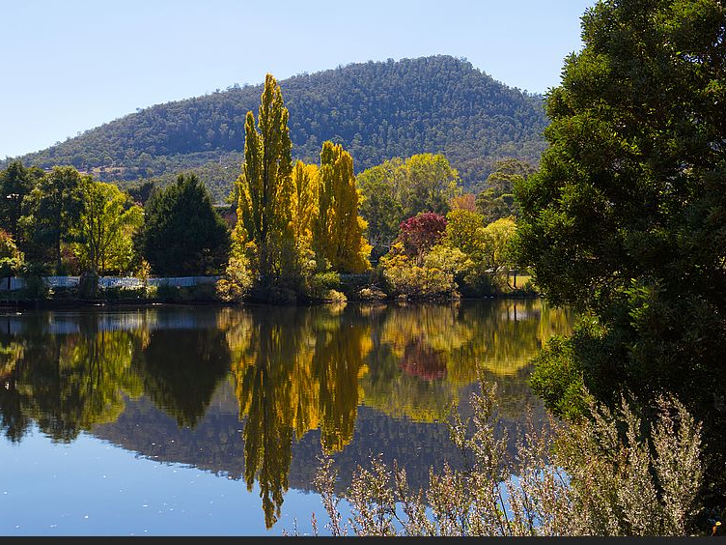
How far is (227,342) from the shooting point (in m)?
30.0

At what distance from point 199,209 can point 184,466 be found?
4168cm

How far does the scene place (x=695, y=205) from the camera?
8758 mm

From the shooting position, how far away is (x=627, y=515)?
5.43m

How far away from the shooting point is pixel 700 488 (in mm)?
6636

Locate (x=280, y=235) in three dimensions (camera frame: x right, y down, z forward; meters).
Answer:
(-4.97, -2.23, 48.34)

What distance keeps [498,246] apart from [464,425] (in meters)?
51.6

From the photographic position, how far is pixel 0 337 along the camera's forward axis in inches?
1250

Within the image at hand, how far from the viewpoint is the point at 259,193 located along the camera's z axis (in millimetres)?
48655

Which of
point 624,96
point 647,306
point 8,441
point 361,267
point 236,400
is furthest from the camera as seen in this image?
point 361,267

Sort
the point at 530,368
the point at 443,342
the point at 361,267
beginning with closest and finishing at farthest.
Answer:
the point at 530,368
the point at 443,342
the point at 361,267

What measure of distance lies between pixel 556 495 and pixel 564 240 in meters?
4.81

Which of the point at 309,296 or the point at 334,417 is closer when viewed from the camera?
the point at 334,417

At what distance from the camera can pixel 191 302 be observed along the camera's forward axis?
4992cm

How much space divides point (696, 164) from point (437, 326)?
27.4 m

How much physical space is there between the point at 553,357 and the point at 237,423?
24.4ft

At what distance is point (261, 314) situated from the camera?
4244cm

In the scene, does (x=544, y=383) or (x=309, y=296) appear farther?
(x=309, y=296)

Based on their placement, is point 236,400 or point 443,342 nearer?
point 236,400

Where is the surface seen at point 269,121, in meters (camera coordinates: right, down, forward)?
(-5.61, -9.09, 48.45)

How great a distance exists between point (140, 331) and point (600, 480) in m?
30.3

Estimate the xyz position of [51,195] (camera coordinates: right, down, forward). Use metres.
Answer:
(-20.16, -4.97, 51.97)

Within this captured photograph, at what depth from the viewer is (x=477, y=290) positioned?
56.9 meters
